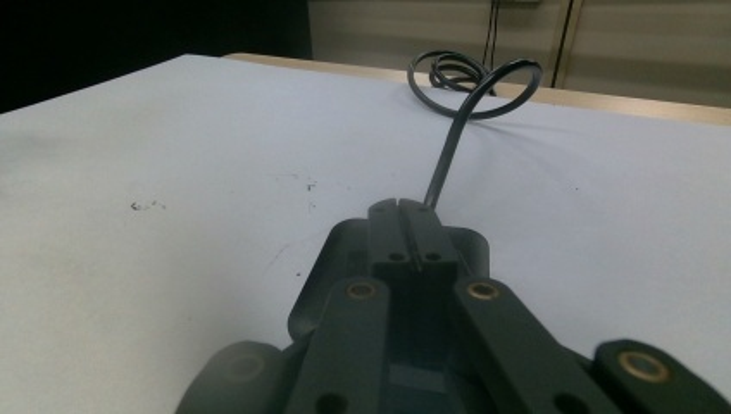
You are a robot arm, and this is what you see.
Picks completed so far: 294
(1) Please tell me the depth of the surface at (345, 256) as seen from the camera.
Solution: around 11.6 centimetres
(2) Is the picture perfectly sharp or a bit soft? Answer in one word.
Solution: Soft
(3) Give the depth of the surface at (483, 264) relative to the camera.
Solution: around 10.3 centimetres
(4) How far from the camera would you say the point at (388, 266) is?
Solution: around 8.6 centimetres
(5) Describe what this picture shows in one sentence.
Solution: A dark gripper reaches over a rounded dark object with a curled cord on a white tabletop.
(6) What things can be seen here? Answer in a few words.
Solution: Gripper, dark rounded object, coiled cable, white tabletop
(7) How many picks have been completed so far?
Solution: So far, 294 picks have been completed.
